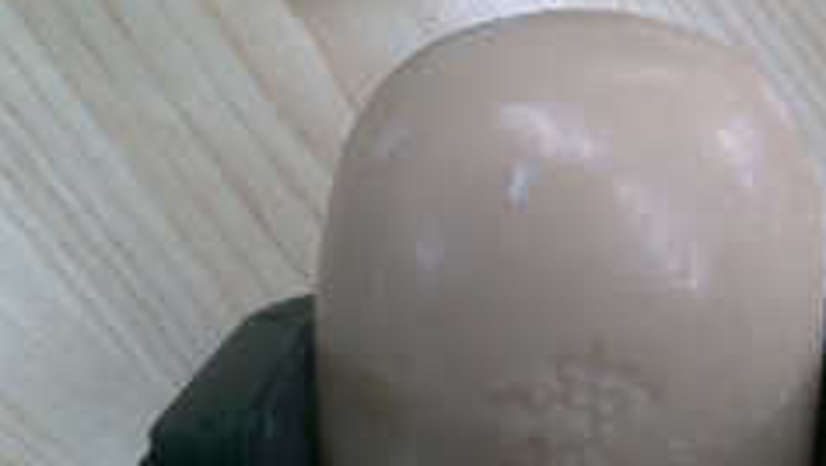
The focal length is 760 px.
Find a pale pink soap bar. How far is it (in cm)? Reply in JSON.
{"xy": [568, 327], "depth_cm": 7.3}
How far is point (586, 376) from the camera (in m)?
0.074
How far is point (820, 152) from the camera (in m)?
0.149
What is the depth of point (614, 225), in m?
0.071
